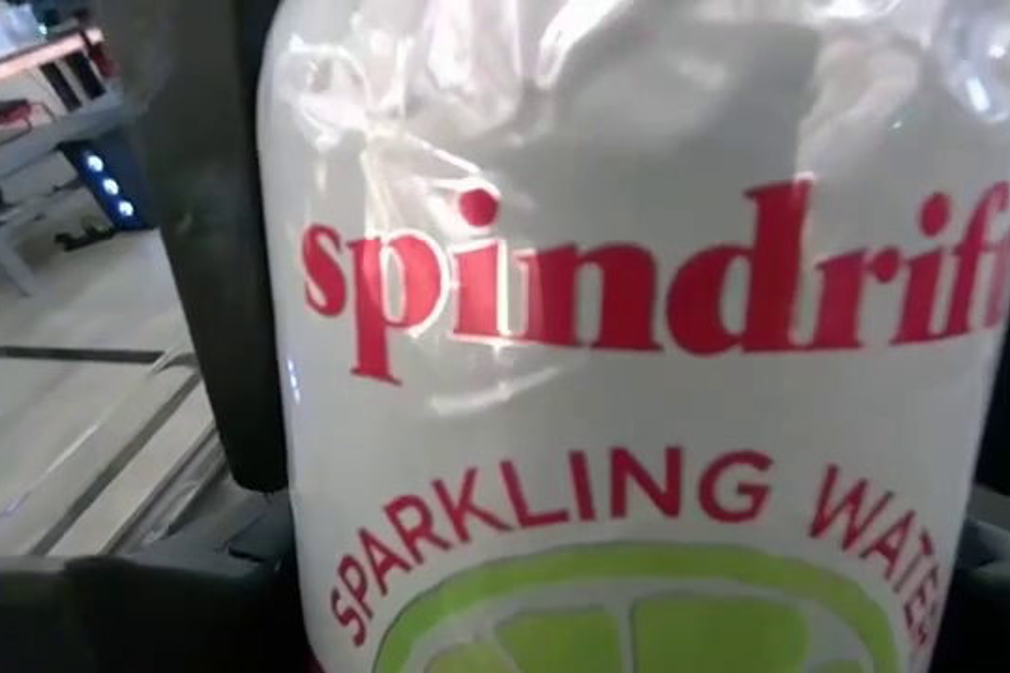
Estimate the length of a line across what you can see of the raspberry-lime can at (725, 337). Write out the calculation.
Actual span ~ 6.8 cm
Edge pixels: (278, 337), (1003, 337)
Span in the image = 1003 - 278 = 725 px
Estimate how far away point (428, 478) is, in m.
0.053
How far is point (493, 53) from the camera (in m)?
0.045
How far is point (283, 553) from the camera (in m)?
0.062
